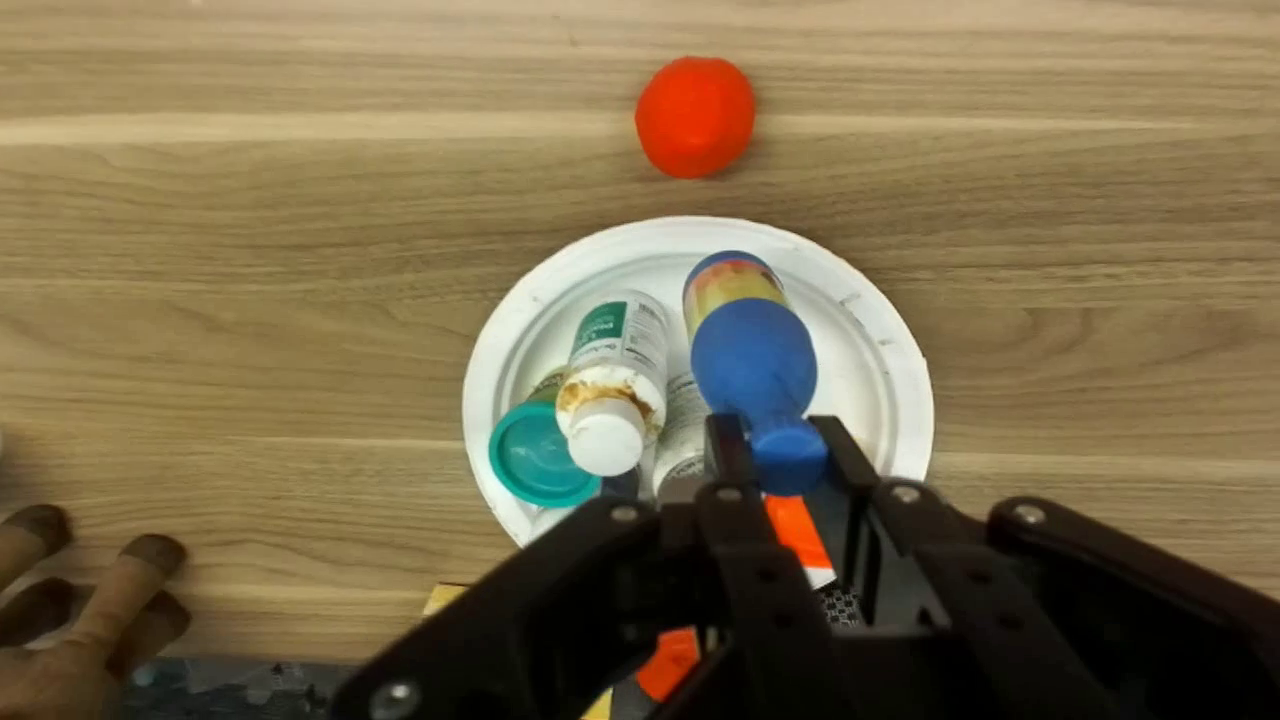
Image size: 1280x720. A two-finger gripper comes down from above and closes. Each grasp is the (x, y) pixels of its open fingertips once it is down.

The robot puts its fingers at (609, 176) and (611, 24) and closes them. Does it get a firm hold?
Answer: No

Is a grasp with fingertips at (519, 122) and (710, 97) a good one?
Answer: No

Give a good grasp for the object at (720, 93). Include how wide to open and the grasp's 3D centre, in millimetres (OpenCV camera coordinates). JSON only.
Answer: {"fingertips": [[610, 103], [779, 126]], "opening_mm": 65, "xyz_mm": [20, -96, 281]}

